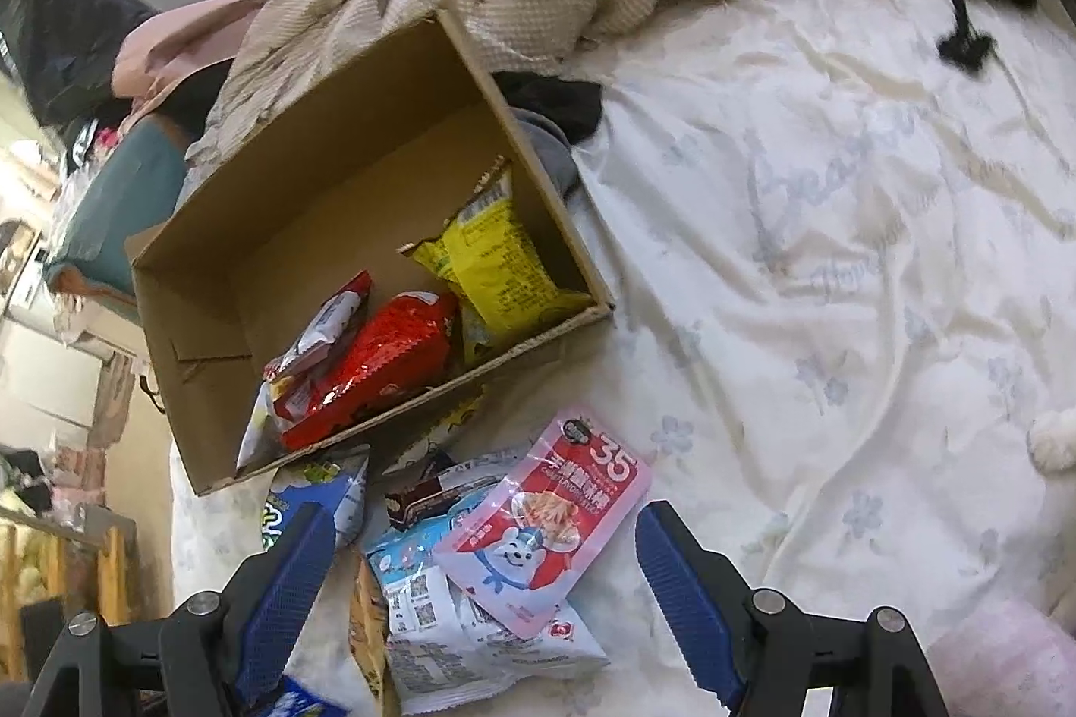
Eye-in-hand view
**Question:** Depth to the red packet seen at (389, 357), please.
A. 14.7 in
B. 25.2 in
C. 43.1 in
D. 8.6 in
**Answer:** D

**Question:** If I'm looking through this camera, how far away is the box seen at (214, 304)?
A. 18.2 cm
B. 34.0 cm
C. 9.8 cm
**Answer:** B

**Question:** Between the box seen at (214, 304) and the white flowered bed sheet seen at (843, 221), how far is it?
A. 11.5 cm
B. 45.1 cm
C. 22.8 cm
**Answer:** B

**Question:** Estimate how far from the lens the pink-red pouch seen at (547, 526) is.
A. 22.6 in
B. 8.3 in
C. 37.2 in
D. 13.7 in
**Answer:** B

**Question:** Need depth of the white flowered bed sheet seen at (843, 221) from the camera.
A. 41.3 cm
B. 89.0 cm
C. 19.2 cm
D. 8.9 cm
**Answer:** C

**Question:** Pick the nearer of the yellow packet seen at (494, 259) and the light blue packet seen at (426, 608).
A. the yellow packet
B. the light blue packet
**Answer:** B

